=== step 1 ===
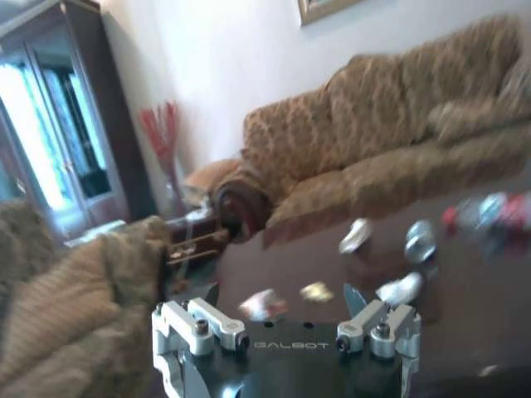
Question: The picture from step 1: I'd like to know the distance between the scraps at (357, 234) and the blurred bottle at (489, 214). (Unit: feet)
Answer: Looks like 1.1 feet.

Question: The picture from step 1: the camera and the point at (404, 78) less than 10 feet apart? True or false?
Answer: True.

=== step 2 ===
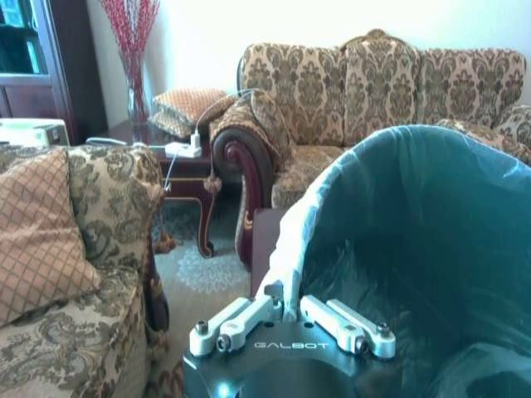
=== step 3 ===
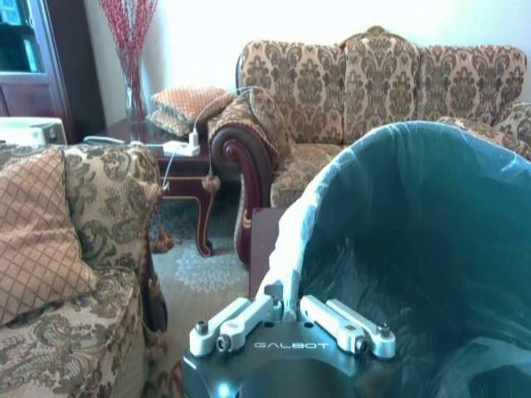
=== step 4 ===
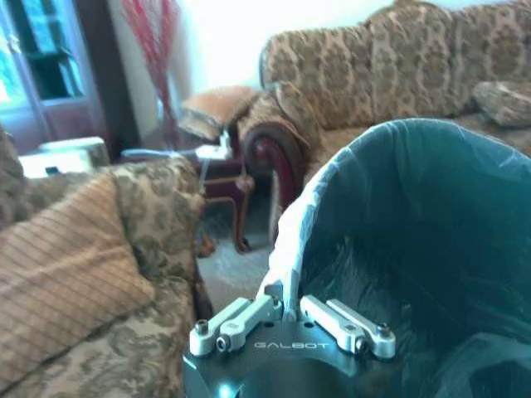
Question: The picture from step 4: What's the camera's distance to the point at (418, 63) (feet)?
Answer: 5.9 feet or so.

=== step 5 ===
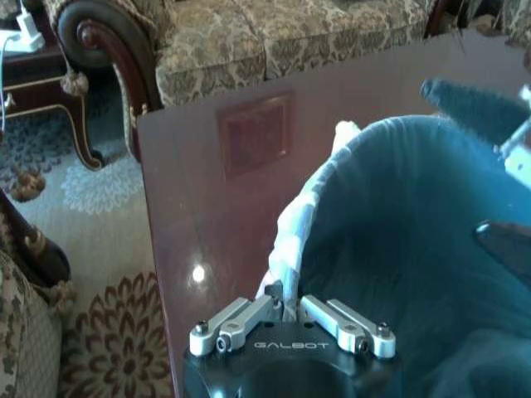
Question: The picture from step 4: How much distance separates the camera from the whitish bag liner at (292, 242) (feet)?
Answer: It's roughly 0.5 feet from the lens.

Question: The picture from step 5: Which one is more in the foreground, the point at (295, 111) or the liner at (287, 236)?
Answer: The liner at (287, 236), it seems.

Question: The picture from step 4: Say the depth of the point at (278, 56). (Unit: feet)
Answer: 6.0 feet or so.

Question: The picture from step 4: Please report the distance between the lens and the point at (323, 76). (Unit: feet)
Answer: 6.0 feet, roughly.

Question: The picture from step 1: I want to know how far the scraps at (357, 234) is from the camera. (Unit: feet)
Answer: I'd estimate 2.7 feet.

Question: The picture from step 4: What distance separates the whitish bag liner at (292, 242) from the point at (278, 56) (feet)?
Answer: Roughly 6.0 feet in a straight line.

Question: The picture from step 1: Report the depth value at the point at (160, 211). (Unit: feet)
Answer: I'd say 9.3 feet.

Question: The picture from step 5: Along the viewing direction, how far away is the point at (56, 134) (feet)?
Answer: Around 5.2 feet.

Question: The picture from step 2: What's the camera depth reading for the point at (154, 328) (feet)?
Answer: I'd say 3.5 feet.

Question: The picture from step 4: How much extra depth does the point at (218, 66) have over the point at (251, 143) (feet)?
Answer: Roughly 2.5 feet farther from the camera.

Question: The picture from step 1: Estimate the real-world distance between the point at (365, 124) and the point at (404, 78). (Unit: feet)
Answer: Roughly 1.2 feet in a straight line.

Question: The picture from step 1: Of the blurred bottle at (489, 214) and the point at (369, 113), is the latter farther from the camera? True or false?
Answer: True.

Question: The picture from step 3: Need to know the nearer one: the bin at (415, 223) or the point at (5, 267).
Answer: Going with the bin at (415, 223).

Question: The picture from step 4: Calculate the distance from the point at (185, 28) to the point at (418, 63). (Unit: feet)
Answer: roughly 5.6 feet

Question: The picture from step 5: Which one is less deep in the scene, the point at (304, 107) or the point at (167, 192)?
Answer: The point at (167, 192) is closer to the camera.

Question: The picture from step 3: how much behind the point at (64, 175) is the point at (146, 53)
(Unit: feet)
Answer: That's about 4.0 feet.

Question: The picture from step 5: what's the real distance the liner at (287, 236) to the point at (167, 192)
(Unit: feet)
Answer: roughly 2.0 feet

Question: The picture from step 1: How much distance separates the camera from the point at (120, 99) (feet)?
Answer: Looks like 8.5 feet.

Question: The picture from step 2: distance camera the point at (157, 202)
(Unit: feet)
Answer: Maybe 3.1 feet.

